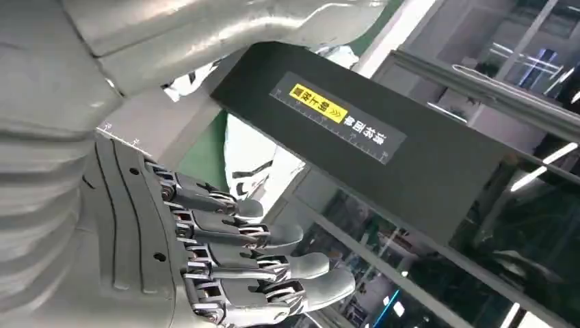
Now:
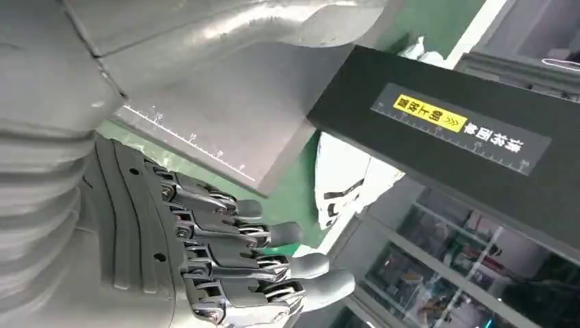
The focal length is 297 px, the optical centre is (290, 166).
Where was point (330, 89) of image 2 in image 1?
[236, 71]
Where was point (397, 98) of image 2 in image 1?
[293, 86]
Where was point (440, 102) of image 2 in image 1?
[328, 95]
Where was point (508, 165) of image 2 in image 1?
[373, 155]
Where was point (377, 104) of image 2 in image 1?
[276, 90]
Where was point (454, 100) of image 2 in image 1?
[341, 94]
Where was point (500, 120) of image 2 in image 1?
[372, 116]
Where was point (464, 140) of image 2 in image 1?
[343, 130]
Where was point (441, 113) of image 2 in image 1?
[328, 105]
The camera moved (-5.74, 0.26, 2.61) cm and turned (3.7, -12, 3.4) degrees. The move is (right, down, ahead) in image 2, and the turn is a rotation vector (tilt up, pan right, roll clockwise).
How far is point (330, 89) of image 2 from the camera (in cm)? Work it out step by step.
In image 1: (236, 71)
Lens distortion: small
Without the rotation = (236, 71) rotated by (-3.7, 12, -3.4) degrees = (294, 95)
Parallax in x = 294 - 330 = -36 px
Pixels from centre = 294 - 290 = 4 px
Depth = (focal length · move right - pixels from centre · move ahead) / parallax = (297 · (-5.74) - 4 · 2.61) / (-36) = (-1704.78 - 10.44) / (-36) = -1715.22 / (-36) = 47.6 cm
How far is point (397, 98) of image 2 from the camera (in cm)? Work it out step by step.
In image 1: (293, 86)
Lens distortion: small
Without the rotation = (293, 86) rotated by (-3.7, 12, -3.4) degrees = (351, 103)
Parallax in x = 351 - 397 = -46 px
Pixels from centre = 351 - 290 = 61 px
Depth = (focal length · move right - pixels from centre · move ahead) / parallax = (297 · (-5.74) - 61 · 2.61) / (-46) = (-1704.78 - 159.21) / (-46) = -1863.99 / (-46) = 40.5 cm
